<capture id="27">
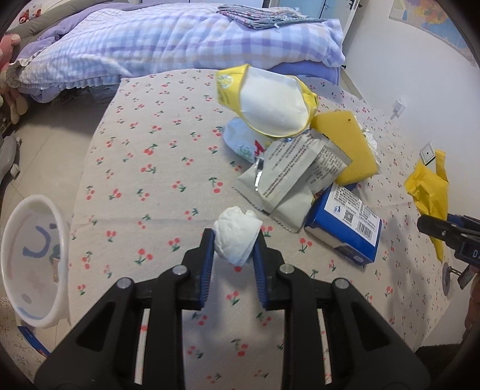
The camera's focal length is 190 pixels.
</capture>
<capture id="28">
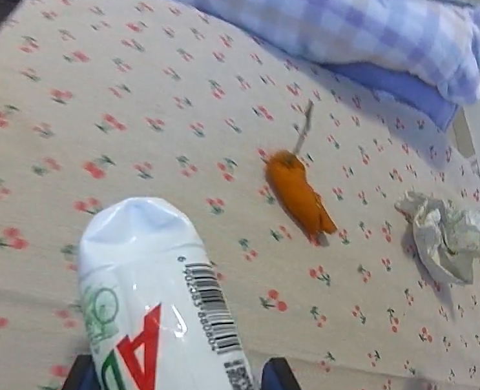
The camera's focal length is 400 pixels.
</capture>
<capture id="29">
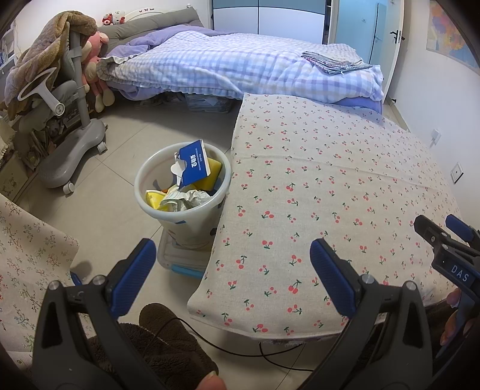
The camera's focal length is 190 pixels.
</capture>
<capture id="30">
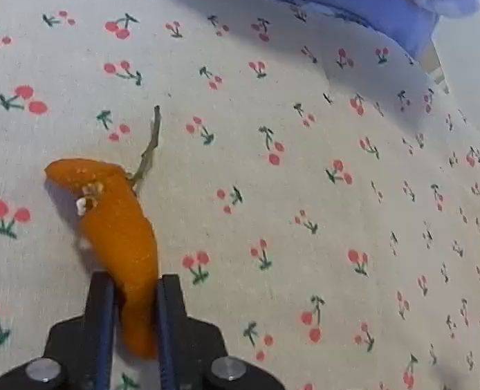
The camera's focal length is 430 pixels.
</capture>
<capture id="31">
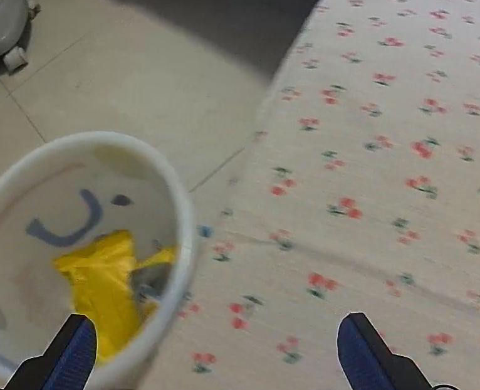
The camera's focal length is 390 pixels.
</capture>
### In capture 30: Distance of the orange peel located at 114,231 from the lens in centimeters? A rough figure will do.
12 centimetres

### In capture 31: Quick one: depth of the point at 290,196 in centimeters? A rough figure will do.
22 centimetres

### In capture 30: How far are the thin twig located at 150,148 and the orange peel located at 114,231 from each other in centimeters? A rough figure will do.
5 centimetres

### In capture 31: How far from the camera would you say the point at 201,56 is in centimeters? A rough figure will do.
76 centimetres

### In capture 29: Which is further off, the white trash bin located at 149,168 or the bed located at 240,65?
the bed

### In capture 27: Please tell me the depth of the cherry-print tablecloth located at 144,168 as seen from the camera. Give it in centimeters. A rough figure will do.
19 centimetres

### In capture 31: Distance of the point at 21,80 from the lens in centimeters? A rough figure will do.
84 centimetres

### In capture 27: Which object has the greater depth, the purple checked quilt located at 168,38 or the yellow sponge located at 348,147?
the purple checked quilt

